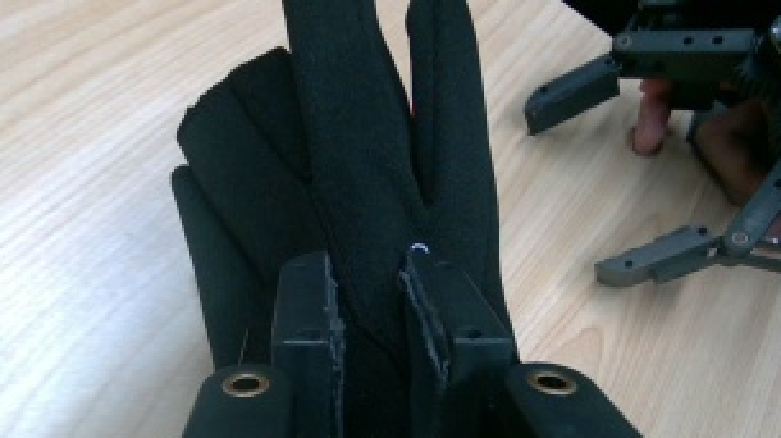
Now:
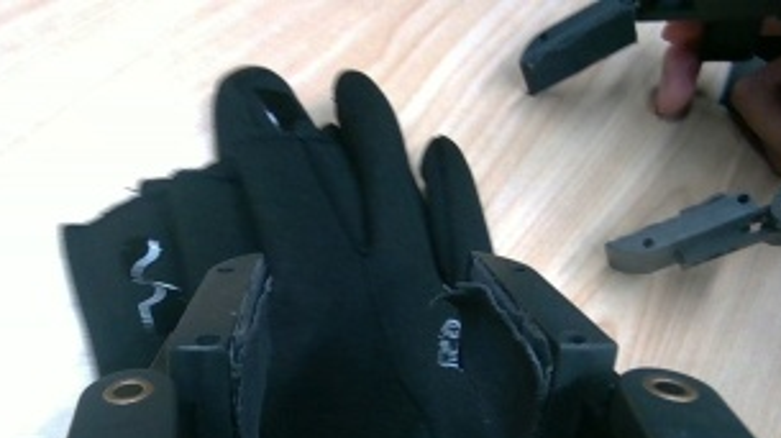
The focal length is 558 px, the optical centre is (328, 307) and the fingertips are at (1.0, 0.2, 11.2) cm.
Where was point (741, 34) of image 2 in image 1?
[702, 92]
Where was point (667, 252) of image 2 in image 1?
[643, 271]
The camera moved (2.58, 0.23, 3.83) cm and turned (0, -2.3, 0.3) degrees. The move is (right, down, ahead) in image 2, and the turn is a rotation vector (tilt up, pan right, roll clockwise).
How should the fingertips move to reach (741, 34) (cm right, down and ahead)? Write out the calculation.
In image 1: (702, 92)
Lens distortion: small
With the camera's turn undone = (702, 92) rotated by (0, 2.3, -0.3) degrees = (734, 84)
Disparity in y = 84 - 34 = 50 px
Pixels from centre = 84 - 307 = -223 px
Depth = (focal length · move down - pixels from centre · move ahead) / disparity = (558 · 0.23 - (-223) · 3.83) / 50 = (128.34 - (-854.09)) / 50 = 982.43 / 50 = 19.6 cm
Right of the camera ≈ 14.7 cm
Down from the camera ≈ -9.7 cm
From the fingertips = (right, down, depth) - fingertips = (14.7, -9.7, 19.6) - (1.0, 0.2, 11.2) = (13.7, -9.9, 8.4) cm
Between the fingers? no
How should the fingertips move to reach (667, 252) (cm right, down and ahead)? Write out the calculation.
In image 1: (643, 271)
Lens distortion: small
With the camera's turn undone = (643, 271) rotated by (0, 2.3, -0.3) degrees = (673, 268)
Disparity in y = 268 - 252 = 16 px
Pixels from centre = 268 - 307 = -39 px
Depth = (focal length · move down - pixels from centre · move ahead) / disparity = (558 · 0.23 - (-39) · 3.83) / 16 = (128.34 - (-149.37)) / 16 = 277.71 / 16 = 17.4 cm
Right of the camera = (x - centre x) · depth / focal length = (667 - 328) · 17.4 / 558 = 10.6 cm
Down from the camera = (y - centre y) · depth / focal length = (252 - 307) · 17.4 / 558 = -1.7 cm
From the fingertips = (right, down, depth) - fingertips = (10.6, -1.7, 17.4) - (1.0, 0.2, 11.2) = (9.6, -1.9, 6.2) cm
Between the fingers? no
